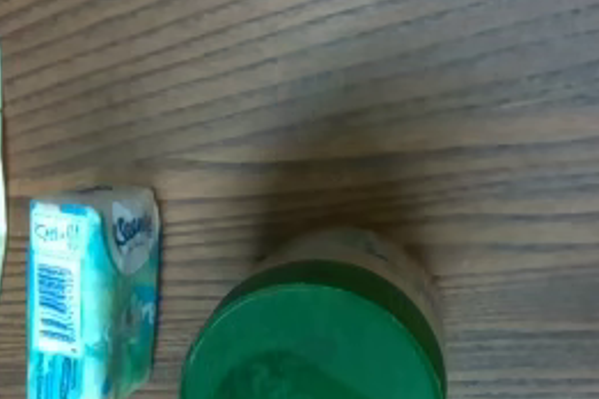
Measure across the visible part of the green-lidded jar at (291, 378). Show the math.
True span: about 6.2 cm
Edge pixels: (184, 378), (444, 378)
Span in the image = 444 - 184 = 260 px
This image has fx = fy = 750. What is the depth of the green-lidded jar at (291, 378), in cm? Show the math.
Distance from the camera = focal length * true span / span in the image = 750 * 6.2 / 260 = 17.9 cm
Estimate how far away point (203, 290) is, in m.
0.27
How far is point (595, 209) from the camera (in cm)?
22.8
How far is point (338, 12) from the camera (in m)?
0.23
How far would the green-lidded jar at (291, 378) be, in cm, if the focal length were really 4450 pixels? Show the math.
Distance from the camera = focal length * true span / span in the image = 4450 * 6.2 / 260 = 106.1 cm
